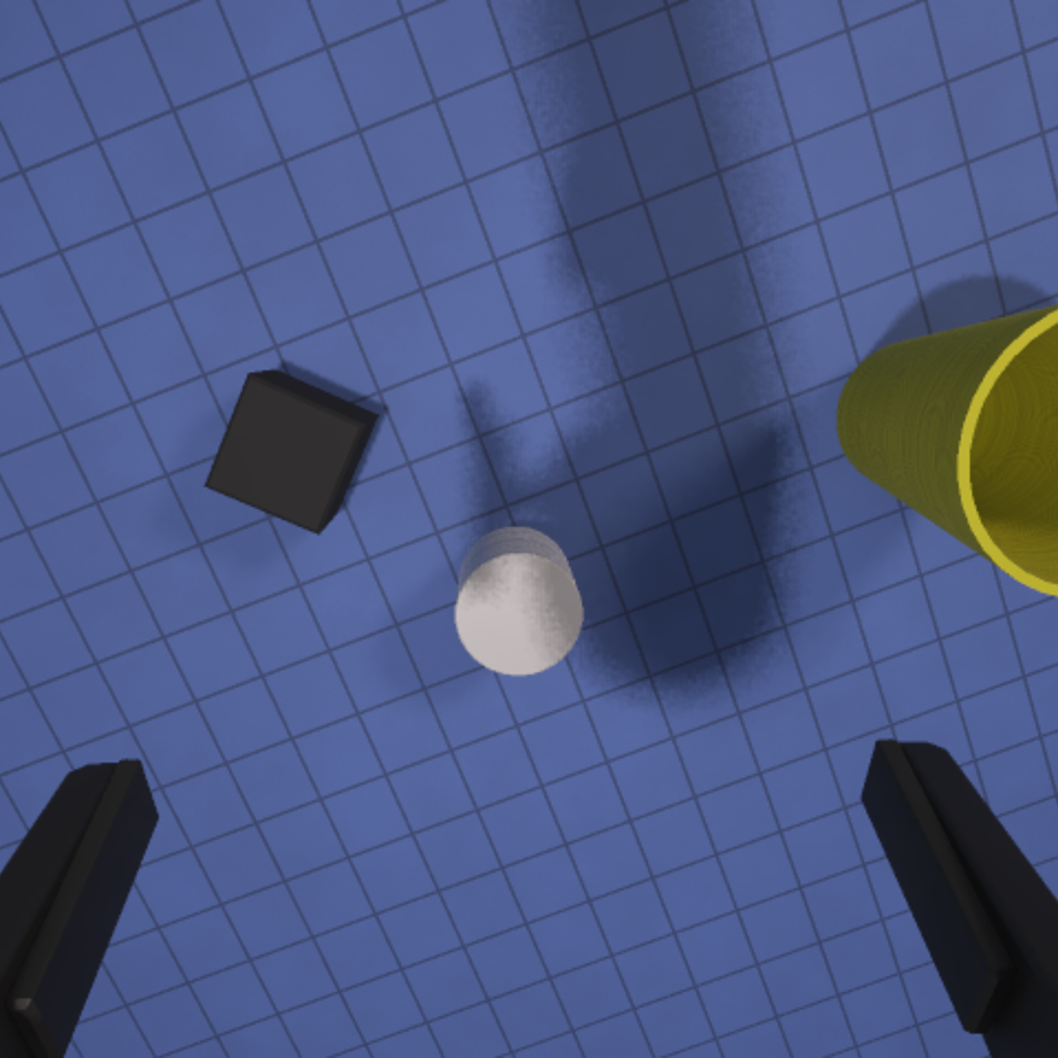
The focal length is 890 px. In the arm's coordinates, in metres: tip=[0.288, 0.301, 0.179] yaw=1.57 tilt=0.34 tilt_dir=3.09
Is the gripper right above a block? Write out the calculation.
Block: at (289, 450)
Spot straight below the gripper: (492, 446)
Error right in the image ≈ -0.067 m
Error up in the image ≈ 0.005 m
Image right, in the arm's axes = (cos(yaw), sin(yaw)) = (cos(1.57), sin(1.57)) = (0.001, 1.000)
Image up, in the arm's axes = (-sin(yaw), cos(yaw)) = (-1.000, 0.001)
Move = error right × image right + error up × image up = -0.067 × (0.001, 1.000) + 0.005 × (-1.000, 0.001) = (-0.005, -0.067) m
Goal = tip + move = (0.288, 0.301) + (-0.005, -0.067) = (0.283, 0.234) m
Distance to move = √((-0.005)² + (-0.067)²) = 0.067 m
Lined up (within 0.02 m)? 0.067 ≥ 0.02, so no
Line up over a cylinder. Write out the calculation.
Cylinder: at (516, 602)
Spot straight below the gripper: (492, 446)
Error right in the image ≈ 0.007 m
Error up in the image ≈ -0.048 m
Image right, in the arm's axes = (cos(yaw), sin(yaw)) = (cos(1.57), sin(1.57)) = (0.001, 1.000)
Image up, in the arm's axes = (-sin(yaw), cos(yaw)) = (-1.000, 0.001)
Move = error right × image right + error up × image up = 0.007 × (0.001, 1.000) + (-0.048) × (-1.000, 0.001) = (0.048, 0.007) m
Goal = tip + move = (0.288, 0.301) + (0.048, 0.007) = (0.336, 0.308) m
Distance to move = √(0.048² + 0.007²) = 0.049 m
Lined up already (within 0.02 m)? 0.049 ≥ 0.02, so no
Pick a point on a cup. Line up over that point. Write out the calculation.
Cup: at (1056, 439)
Spot straight below the gripper: (492, 446)
Error right in the image ≈ 0.187 m
Error up in the image ≈ 0.004 m
Image right, in the arm's axes = (cos(yaw), sin(yaw)) = (cos(1.57), sin(1.57)) = (0.001, 1.000)
Image up, in the arm's axes = (-sin(yaw), cos(yaw)) = (-1.000, 0.001)
Move = error right × image right + error up × image up = 0.187 × (0.001, 1.000) + 0.004 × (-1.000, 0.001) = (-0.004, 0.187) m
Goal = tip + move = (0.288, 0.301) + (-0.004, 0.187) = (0.284, 0.488) m
Distance to move = √((-0.004)² + 0.187²) = 0.187 m
Lined up already (within 0.02 m)? 0.187 ≥ 0.02, so no
